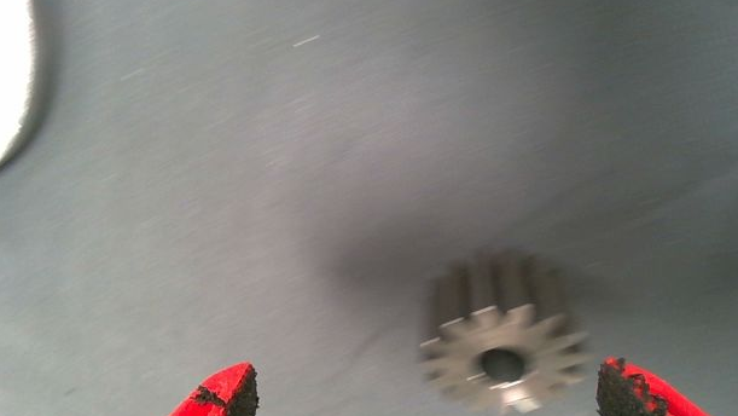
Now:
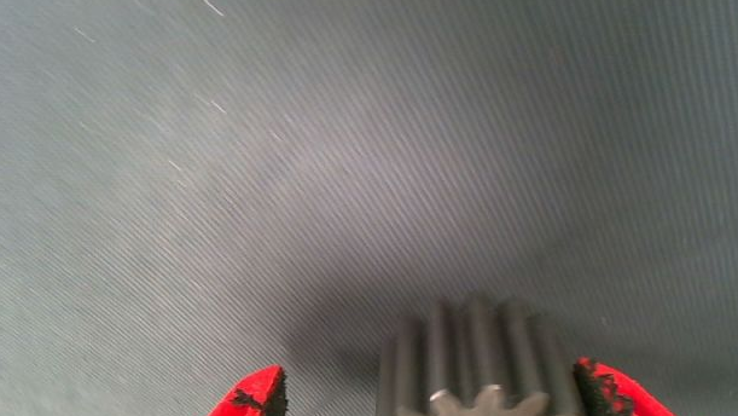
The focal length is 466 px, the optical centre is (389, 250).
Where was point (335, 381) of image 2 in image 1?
[379, 313]
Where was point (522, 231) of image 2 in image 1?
[520, 193]
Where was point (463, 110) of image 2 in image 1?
[473, 105]
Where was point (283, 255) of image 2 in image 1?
[343, 212]
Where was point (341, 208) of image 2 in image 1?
[386, 177]
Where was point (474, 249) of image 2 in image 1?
[484, 207]
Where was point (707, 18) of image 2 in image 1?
[646, 37]
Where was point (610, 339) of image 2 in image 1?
[593, 280]
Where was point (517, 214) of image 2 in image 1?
[515, 180]
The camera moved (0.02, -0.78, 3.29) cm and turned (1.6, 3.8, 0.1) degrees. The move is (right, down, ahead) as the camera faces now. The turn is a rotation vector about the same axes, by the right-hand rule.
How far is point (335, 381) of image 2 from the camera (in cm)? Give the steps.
Match in image 1: (379, 313)
Lens distortion: small
Corrected for the turn = (379, 313) rotated by (-1.6, -3.8, -0.1) degrees = (348, 327)
Shift in y = 327 − 381 = -54 px
Pixels from centre = 327 − 250 = 77 px
Depth = (focal length × move down − pixels from centre × move ahead) / shift = (466 × (-0.78) − 77 × 3.29) / (-54) = (-363.48 − 253.33) / (-54) = -616.81 / (-54) = 11.4 cm
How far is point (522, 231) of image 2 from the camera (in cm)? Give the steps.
Match in image 1: (520, 193)
Lens distortion: small
Corrected for the turn = (520, 193) rotated by (-1.6, -3.8, -0.1) degrees = (487, 207)
Shift in x = 487 − 522 = -35 px
Pixels from centre = 487 − 389 = 98 px
Depth = (focal length × move right − pixels from centre × move ahead) / shift = (466 × 0.02 − 98 × 3.29) / (-35) = (9.32 − 322.42) / (-35) = -313.1 / (-35) = 8.9 cm
